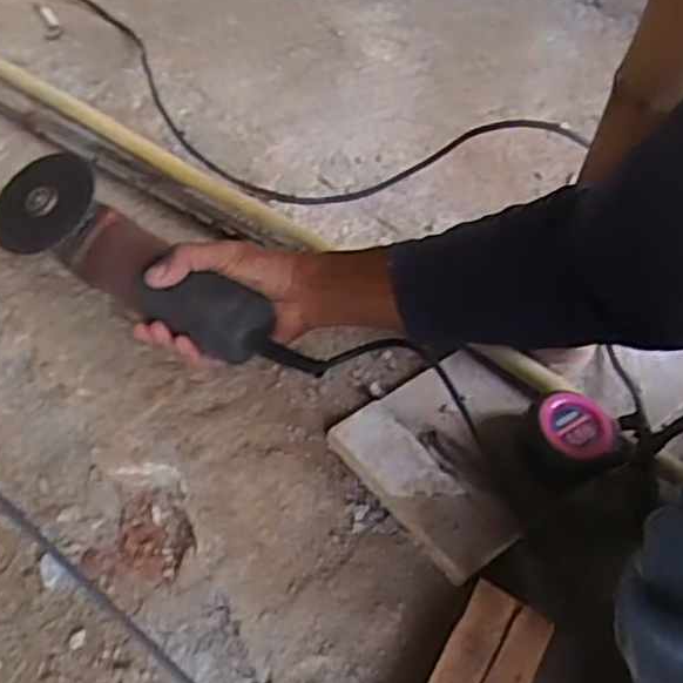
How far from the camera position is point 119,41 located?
3.260ft

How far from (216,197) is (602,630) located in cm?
51.4

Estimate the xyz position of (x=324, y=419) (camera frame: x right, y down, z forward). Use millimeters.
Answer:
(-14, 64, 661)

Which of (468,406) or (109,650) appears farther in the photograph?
(468,406)

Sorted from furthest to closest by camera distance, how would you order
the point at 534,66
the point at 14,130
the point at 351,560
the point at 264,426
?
the point at 534,66, the point at 14,130, the point at 264,426, the point at 351,560

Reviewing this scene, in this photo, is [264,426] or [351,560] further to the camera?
[264,426]

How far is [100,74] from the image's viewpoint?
36.85 inches

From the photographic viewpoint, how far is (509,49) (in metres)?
1.00

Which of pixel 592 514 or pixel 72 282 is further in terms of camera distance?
pixel 72 282

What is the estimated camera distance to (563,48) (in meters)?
1.01

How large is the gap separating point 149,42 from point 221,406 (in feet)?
1.79

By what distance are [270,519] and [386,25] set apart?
27.40 inches

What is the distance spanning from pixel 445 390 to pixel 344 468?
0.11m

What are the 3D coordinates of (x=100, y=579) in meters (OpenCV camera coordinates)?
(-0.190, 0.187, 0.634)

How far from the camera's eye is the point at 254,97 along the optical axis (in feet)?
3.04

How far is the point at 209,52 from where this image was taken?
98.0cm

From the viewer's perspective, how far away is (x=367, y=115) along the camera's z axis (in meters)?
0.92

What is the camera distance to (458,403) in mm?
665

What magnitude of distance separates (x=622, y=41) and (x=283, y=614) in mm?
837

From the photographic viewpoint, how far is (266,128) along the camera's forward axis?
2.952ft

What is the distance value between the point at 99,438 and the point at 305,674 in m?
0.24

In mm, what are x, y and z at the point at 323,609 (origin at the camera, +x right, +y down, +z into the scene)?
(-13, 188, 568)

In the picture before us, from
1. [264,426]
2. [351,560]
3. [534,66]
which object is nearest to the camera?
[351,560]
